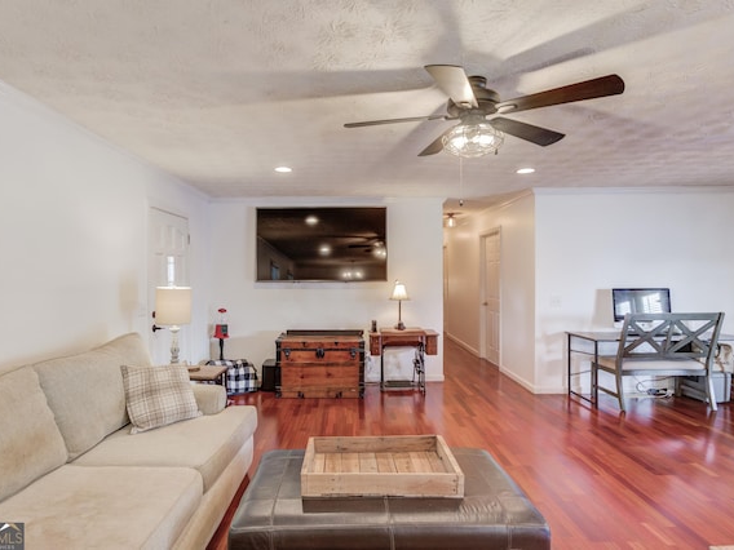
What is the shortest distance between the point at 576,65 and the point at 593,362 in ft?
11.0

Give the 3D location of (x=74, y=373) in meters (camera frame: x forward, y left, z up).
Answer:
(2.00, 1.52, -0.51)

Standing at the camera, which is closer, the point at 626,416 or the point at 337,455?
the point at 337,455

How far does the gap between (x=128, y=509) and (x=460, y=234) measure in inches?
266

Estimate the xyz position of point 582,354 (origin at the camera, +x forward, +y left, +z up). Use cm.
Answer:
(452, -243, -90)

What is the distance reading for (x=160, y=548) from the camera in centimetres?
135

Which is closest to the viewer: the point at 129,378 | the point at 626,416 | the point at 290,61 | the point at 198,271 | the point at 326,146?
the point at 290,61

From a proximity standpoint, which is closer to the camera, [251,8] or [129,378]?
[251,8]

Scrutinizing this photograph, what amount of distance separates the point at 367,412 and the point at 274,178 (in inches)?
97.7

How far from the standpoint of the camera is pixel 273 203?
4.87 metres

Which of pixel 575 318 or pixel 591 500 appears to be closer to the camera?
pixel 591 500

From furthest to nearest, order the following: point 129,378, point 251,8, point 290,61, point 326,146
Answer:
point 326,146 > point 129,378 > point 290,61 > point 251,8

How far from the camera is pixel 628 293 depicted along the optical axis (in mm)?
4425

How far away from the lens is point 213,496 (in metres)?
1.91

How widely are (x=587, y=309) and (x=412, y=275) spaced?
6.60 ft

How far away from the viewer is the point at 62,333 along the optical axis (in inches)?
93.2

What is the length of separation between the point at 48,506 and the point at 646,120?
143 inches

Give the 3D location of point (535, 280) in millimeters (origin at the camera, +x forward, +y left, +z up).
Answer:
(4584, -1933, -66)

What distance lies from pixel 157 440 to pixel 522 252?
14.1ft

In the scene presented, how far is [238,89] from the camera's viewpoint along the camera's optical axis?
202cm

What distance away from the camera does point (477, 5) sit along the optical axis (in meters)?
1.43

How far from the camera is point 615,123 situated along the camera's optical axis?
255cm

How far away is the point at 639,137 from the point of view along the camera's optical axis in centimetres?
281
